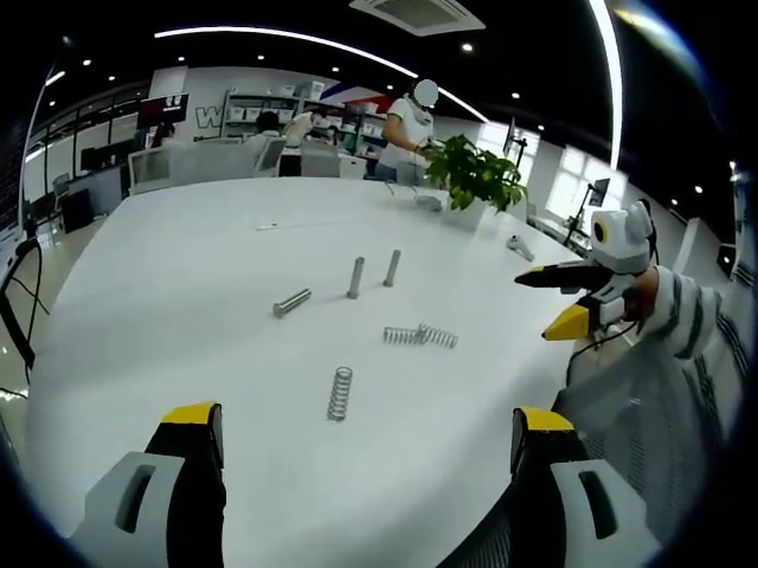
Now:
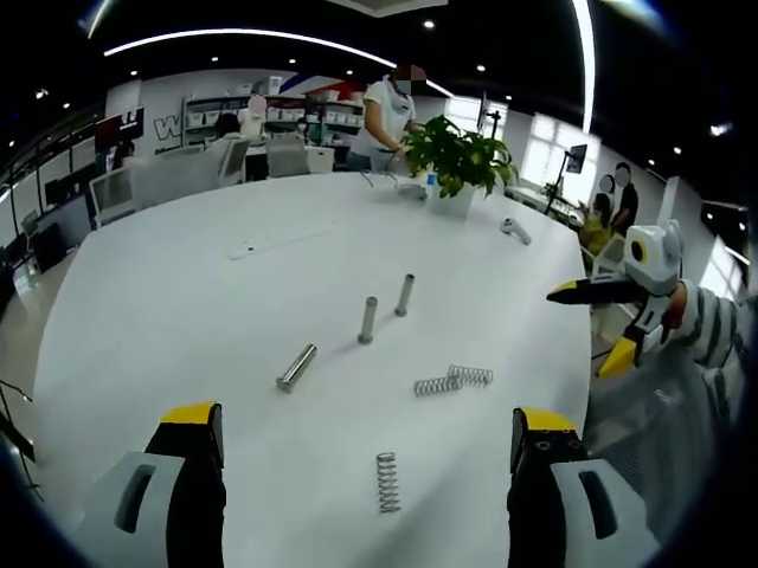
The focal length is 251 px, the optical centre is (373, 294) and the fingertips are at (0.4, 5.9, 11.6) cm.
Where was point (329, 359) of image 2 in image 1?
[320, 304]
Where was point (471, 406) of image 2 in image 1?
[434, 360]
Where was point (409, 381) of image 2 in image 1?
[380, 328]
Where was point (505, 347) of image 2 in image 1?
[478, 326]
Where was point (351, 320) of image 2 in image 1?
[344, 280]
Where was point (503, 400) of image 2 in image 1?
[465, 362]
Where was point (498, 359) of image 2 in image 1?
[468, 333]
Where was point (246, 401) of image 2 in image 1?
[245, 320]
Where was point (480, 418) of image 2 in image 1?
[438, 369]
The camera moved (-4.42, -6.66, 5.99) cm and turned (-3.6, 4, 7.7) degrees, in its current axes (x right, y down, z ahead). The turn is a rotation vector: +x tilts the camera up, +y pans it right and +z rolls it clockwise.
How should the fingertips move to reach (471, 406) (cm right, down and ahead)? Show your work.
Match in image 1: (434, 360)
Lens distortion: too large to triangulate
Depth ≈ 22.8 cm
Right of the camera ≈ 10.2 cm
Down from the camera ≈ 11.6 cm
From the fingertips = (right, down, depth) − fingertips = (10.2, 11.6, 22.8) − (0.4, 5.9, 11.6) = (9.8, 5.7, 11.2) cm
Would the fingertips close on that exact spot? no
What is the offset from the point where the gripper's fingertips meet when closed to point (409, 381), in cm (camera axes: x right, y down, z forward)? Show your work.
Match in image 1: (380, 328)
Lens distortion: small
Corrected for the turn = (380, 328) rotated by (3.6, -4, -7.7) degrees = (366, 312)
Parallax in y = 312 − 381 = -69 px
Pixels from centre = 312 − 294 = 18 px
Depth = (focal length × move down − pixels from centre × move ahead) ÷ parallax = (251 × (-6.66) − 18 × 5.99) ÷ (-69) = (-1671.66 − 107.82) ÷ (-69) = -1779.48 ÷ (-69) = 25.8 cm
Right of the camera ≈ 3.8 cm
Down from the camera ≈ 9.4 cm
From the fingertips = (right, down, depth) − fingertips = (3.8, 9.4, 25.8) − (0.4, 5.9, 11.6) = (3.4, 3.5, 14.2) cm
Would the fingertips close on that exact spot? no
